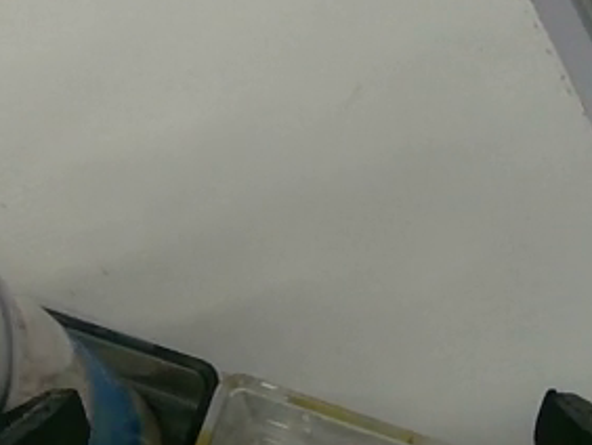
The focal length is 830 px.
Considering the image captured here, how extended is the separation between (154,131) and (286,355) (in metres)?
0.097

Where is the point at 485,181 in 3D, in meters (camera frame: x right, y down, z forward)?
(0.068, -0.014, 0.299)

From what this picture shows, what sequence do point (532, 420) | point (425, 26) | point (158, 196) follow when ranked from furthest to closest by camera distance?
point (425, 26), point (158, 196), point (532, 420)

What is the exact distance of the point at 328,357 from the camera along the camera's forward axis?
0.275 meters

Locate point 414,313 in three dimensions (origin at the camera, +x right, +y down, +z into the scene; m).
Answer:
(0.040, 0.031, 0.281)

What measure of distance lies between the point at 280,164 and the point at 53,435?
0.597 feet

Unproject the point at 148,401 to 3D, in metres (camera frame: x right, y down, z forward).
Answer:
(-0.040, 0.049, 0.223)

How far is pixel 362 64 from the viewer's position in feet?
1.041

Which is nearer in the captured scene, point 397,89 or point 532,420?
point 532,420

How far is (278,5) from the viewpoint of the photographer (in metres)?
0.327

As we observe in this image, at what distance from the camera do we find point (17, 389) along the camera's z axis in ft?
0.432

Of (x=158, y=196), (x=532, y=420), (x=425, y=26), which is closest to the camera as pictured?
(x=532, y=420)

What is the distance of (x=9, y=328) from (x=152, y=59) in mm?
203

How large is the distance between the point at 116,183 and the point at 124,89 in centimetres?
3.9

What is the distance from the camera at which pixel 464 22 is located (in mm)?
323

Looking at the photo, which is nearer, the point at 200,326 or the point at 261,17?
the point at 200,326

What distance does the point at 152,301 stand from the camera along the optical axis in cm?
28.4

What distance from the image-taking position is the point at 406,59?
31.7 cm

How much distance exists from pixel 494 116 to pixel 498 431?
11.5 cm

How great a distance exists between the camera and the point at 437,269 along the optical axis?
0.940ft

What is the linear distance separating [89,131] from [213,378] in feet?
0.443

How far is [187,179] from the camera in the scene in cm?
30.1

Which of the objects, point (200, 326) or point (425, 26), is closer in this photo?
point (200, 326)
